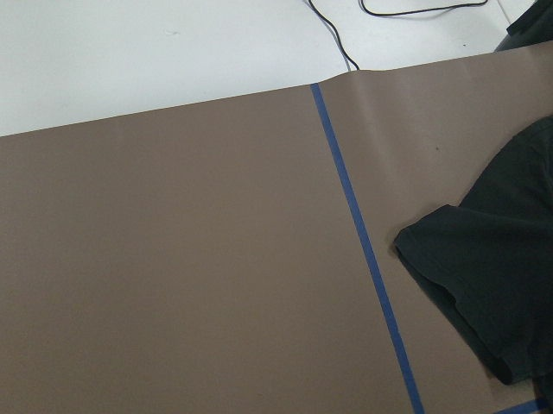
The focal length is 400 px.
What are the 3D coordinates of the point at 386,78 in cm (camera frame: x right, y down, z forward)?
(13.7, -16.4, 50.1)

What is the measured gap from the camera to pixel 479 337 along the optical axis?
0.41 metres

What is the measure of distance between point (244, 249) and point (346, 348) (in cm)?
14.3

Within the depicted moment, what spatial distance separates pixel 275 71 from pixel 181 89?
145mm

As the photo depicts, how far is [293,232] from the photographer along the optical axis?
0.43m

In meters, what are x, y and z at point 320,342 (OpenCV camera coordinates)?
(0.043, 0.132, 0.397)

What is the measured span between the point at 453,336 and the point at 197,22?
56.8 centimetres

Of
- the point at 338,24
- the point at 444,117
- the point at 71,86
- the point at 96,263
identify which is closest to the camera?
the point at 96,263

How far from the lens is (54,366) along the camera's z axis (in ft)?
1.22

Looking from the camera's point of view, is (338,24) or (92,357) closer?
(92,357)

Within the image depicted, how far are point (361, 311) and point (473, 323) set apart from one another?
117 millimetres

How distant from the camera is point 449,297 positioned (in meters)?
0.42

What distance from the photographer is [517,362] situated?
39.9cm

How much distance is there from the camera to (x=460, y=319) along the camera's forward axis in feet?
1.36

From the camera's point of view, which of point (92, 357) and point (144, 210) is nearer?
point (92, 357)

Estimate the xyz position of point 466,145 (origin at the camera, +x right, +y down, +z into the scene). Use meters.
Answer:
(0.227, -0.077, 0.482)

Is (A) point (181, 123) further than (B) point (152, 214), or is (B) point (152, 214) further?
(A) point (181, 123)

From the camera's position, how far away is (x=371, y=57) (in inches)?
25.29

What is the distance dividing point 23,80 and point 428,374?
64.0 centimetres

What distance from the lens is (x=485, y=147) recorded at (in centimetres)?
48.4

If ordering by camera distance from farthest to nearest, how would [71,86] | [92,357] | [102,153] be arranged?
1. [71,86]
2. [102,153]
3. [92,357]

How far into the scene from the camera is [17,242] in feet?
1.33

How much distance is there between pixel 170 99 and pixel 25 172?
227mm
